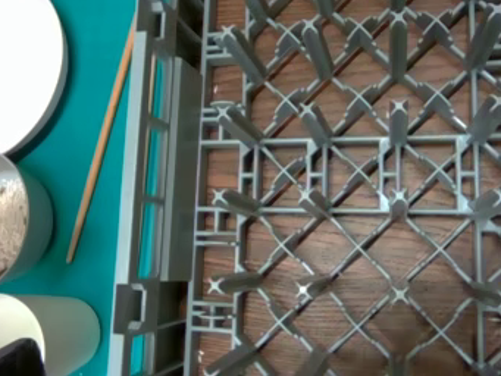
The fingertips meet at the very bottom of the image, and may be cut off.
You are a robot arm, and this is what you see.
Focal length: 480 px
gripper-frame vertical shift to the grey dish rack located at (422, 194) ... Down by 7.1 centimeters.
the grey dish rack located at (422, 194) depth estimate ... 33.8 centimeters.
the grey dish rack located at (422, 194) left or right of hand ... Right.
